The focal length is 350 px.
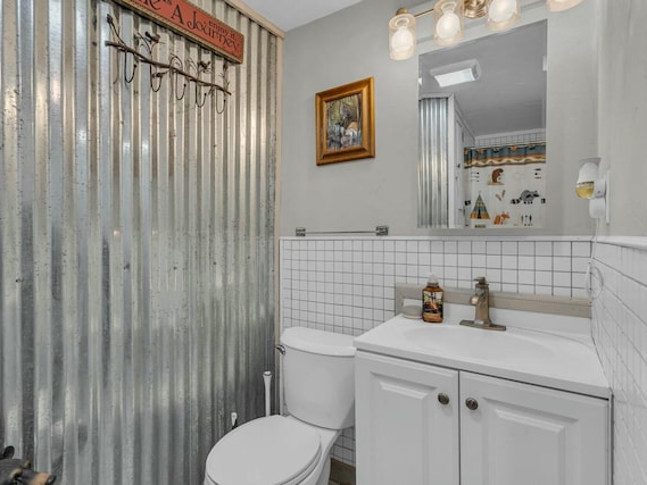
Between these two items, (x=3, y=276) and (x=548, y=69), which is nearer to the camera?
(x=3, y=276)

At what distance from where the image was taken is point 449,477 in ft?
3.58

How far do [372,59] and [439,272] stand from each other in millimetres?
1101

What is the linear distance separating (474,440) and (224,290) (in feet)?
3.98

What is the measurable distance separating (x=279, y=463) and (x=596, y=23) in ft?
6.37

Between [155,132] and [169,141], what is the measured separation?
70 millimetres

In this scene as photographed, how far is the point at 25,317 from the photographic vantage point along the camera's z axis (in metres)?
1.08

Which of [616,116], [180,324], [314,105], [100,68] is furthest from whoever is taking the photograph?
[314,105]

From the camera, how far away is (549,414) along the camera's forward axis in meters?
0.95

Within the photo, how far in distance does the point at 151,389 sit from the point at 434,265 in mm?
1316

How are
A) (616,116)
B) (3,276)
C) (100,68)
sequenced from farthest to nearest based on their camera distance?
(100,68) > (3,276) > (616,116)

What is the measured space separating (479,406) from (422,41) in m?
1.52

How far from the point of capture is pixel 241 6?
1.75m

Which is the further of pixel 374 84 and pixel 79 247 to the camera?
pixel 374 84

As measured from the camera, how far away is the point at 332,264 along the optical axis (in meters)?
1.86

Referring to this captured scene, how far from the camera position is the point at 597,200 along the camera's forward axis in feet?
3.45

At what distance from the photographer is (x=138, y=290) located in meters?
1.38

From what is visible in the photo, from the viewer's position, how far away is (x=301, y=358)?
1.58 metres

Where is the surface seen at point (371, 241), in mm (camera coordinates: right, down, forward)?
(241, -6, 1752)

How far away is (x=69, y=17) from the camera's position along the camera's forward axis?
1163 mm

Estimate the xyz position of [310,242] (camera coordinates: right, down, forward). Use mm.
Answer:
(-70, 0, 1942)

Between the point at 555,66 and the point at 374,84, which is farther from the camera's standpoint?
the point at 374,84

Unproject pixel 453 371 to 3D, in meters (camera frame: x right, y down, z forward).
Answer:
(0.40, 0.40, 1.09)
